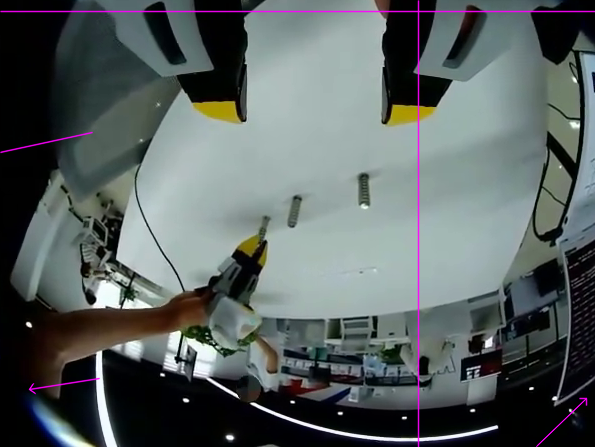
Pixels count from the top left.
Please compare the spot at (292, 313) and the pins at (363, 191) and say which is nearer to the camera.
pins at (363, 191)

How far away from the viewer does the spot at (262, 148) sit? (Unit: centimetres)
28.5

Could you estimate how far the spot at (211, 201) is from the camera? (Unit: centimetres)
40.6

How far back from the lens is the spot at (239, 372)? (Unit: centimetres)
503.1

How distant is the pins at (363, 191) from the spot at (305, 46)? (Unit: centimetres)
19.6

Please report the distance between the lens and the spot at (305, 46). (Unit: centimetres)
16.1

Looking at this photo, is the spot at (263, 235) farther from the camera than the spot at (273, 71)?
Yes.

